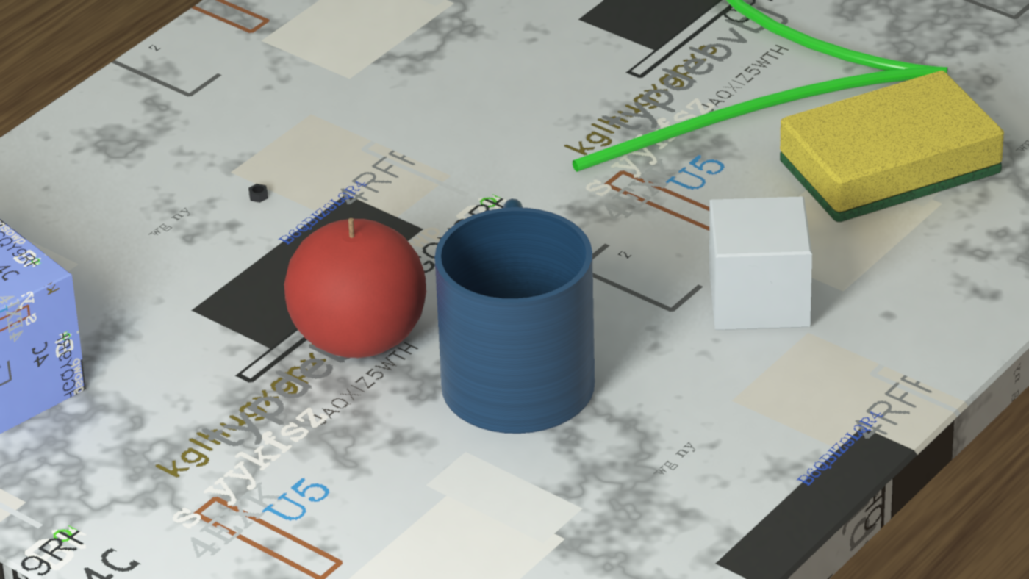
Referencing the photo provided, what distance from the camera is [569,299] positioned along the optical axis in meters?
1.815

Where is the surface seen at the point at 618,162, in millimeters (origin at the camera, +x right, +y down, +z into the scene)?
(56, -68, 2029)

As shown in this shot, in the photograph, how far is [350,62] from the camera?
2110 millimetres

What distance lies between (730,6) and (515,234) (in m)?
0.330

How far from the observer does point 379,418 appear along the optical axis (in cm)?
186.4

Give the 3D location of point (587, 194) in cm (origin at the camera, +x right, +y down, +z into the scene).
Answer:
(3.9, -5.0, 200.6)

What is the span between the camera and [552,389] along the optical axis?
1.840m

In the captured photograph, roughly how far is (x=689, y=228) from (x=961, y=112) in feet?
0.527

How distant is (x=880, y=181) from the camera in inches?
77.74

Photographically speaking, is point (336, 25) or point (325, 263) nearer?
point (325, 263)

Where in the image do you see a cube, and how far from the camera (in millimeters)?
[760,263], 1885 millimeters

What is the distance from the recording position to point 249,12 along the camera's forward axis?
7.062 ft

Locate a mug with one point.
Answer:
(515, 319)

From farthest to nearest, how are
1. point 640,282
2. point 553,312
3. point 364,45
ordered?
point 364,45
point 640,282
point 553,312

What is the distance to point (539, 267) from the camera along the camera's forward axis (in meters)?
1.879

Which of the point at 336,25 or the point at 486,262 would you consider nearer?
the point at 486,262

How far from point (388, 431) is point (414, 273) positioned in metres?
0.081

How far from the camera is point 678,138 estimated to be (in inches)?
80.48

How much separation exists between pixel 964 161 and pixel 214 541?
46.7 cm
